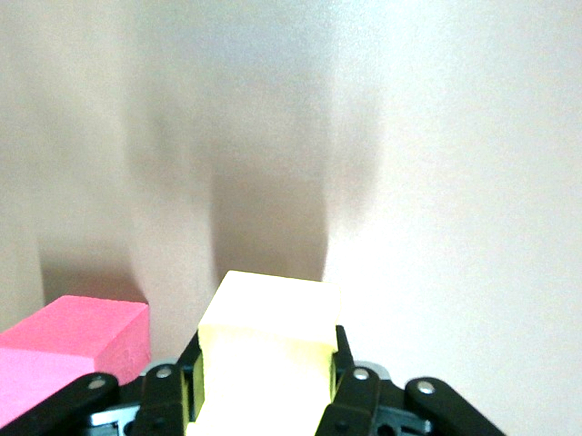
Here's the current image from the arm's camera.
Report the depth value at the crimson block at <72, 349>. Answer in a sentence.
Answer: It's 18.1 centimetres away.
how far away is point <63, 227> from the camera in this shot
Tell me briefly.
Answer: Somewhere near 22.3 centimetres.
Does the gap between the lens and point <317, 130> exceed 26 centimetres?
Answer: Nope
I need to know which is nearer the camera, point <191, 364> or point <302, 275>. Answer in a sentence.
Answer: Point <191, 364> is nearer the lens.
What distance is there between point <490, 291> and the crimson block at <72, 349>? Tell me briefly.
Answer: approx 24.1 centimetres
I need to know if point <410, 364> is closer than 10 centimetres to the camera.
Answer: Nope
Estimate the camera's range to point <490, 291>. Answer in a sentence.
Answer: Its depth is about 21.8 centimetres.
